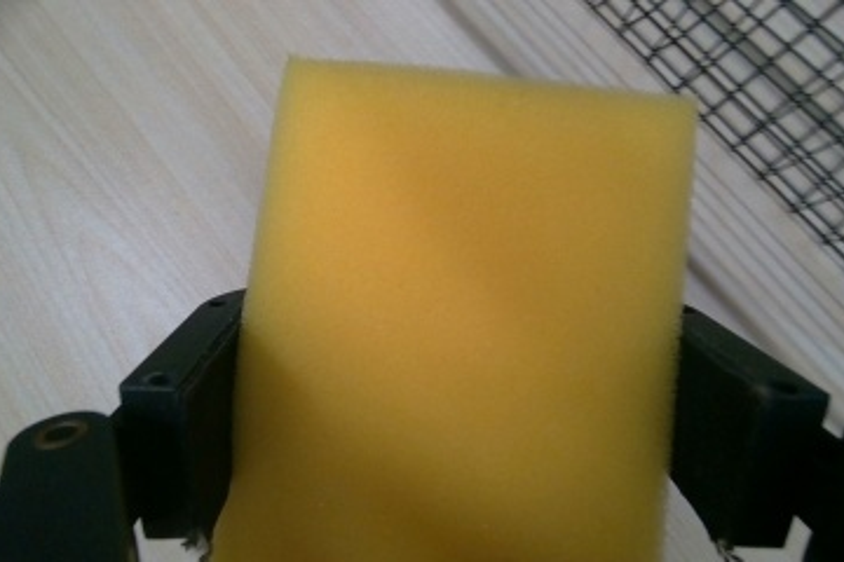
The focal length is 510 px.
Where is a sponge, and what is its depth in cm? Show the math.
Position in the image: (470, 317)
Edges: (245, 308), (675, 342)
Span in the image = sqrt((675 - 245)^2 + (342 - 308)^2) = 431 px
Physical span ≈ 6.9 cm
Depth = focal length * physical span / span in the image = 510 * 6.9 / 431 = 8.2 cm
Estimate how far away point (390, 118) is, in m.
0.082
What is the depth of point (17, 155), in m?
0.181
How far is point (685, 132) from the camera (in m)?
0.081
